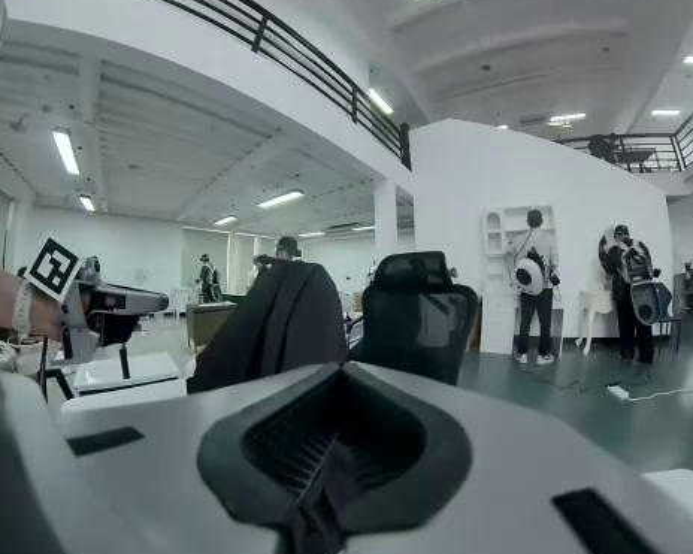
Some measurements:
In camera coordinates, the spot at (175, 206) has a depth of 4.33 m.
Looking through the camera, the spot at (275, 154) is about 2.36 m away.
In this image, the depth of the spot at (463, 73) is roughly 3.79 m.
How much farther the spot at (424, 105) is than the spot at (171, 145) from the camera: 2.45 m.
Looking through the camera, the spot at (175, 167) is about 2.64 m away.
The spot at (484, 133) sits 2.76 m from the camera.
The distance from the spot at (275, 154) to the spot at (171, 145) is 1.38 m.
